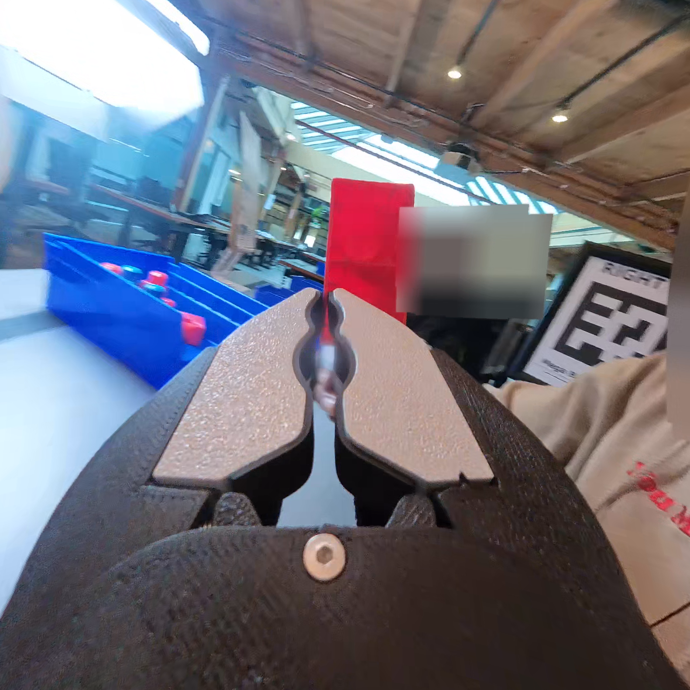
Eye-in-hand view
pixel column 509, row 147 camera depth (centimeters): 474.3
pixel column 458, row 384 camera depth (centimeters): 8.8
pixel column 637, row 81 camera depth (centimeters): 312.3
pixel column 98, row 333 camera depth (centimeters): 43.6
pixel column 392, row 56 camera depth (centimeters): 401.4
